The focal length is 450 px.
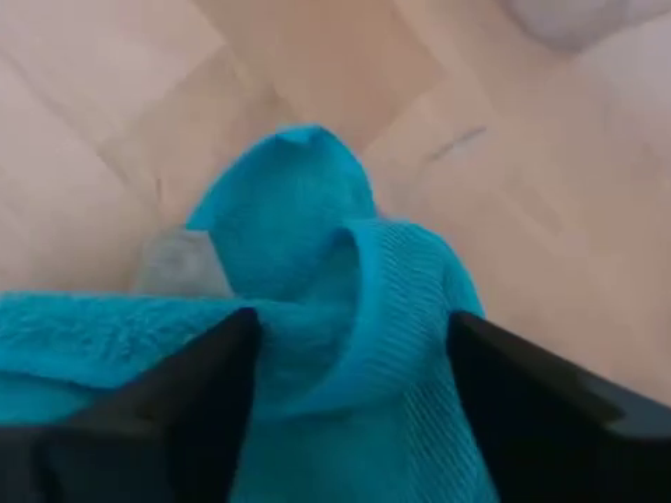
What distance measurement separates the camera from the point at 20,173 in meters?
0.112

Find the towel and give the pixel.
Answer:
[334,266]

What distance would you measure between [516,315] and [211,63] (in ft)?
0.405

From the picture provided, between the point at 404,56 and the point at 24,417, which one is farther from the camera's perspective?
the point at 404,56

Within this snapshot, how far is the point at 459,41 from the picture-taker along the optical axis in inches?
5.78

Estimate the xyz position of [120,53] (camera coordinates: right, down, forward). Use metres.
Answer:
(-0.057, -0.053, 0.119)

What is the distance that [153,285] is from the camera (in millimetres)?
114

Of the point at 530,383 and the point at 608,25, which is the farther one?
the point at 608,25

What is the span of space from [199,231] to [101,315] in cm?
3.3

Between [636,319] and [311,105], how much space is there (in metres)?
0.140

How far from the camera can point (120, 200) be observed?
0.391 feet

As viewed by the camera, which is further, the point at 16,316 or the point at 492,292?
the point at 492,292

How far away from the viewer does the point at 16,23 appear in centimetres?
11.2

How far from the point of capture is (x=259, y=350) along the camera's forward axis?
9.9cm

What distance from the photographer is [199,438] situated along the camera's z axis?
0.064 metres

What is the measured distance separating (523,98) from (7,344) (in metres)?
0.161

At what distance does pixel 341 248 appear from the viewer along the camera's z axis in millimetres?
115

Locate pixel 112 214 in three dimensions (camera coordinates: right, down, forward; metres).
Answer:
(-0.059, -0.010, 0.119)
